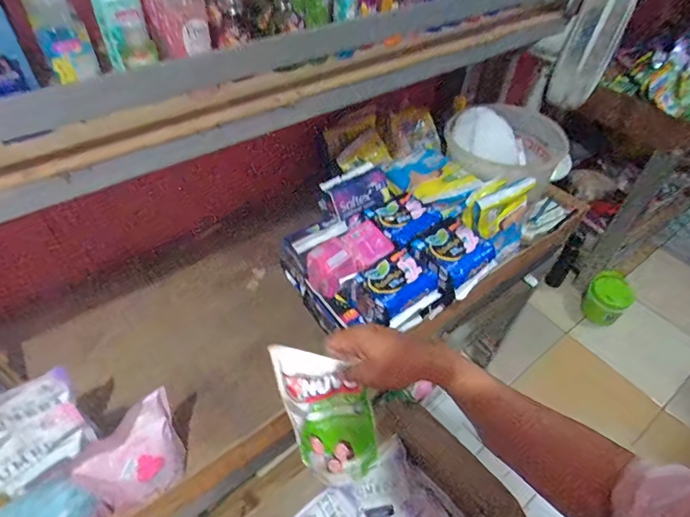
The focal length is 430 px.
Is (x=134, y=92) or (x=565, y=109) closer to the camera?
(x=134, y=92)

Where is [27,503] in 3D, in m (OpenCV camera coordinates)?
(-0.361, 0.279, 0.496)

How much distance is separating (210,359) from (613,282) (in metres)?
1.54

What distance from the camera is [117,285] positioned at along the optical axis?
0.82m

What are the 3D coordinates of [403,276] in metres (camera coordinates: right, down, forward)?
(0.099, 0.030, 0.732)

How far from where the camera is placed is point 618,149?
61.07 inches

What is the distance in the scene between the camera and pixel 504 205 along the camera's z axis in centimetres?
77.7

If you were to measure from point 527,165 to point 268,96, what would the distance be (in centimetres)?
72.8

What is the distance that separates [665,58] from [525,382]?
4.460 ft

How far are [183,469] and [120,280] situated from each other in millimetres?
379

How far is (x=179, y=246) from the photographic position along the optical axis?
2.834 feet

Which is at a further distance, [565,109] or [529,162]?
[565,109]

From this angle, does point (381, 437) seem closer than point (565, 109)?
Yes

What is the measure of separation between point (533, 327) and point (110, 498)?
65.63 inches

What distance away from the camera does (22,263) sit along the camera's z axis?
75.1cm

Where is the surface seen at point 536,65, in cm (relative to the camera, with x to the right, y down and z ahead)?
(54.9, -55.5, 123.3)

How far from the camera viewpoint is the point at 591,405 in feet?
5.91

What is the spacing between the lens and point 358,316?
2.498 ft

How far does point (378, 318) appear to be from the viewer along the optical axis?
2.394 ft

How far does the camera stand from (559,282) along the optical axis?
1786 mm

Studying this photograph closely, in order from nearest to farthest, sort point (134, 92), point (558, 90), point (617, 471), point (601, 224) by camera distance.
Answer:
1. point (617, 471)
2. point (134, 92)
3. point (558, 90)
4. point (601, 224)

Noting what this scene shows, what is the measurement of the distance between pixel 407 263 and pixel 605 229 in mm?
1415

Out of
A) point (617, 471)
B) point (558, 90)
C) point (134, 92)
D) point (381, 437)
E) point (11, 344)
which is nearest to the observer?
point (617, 471)
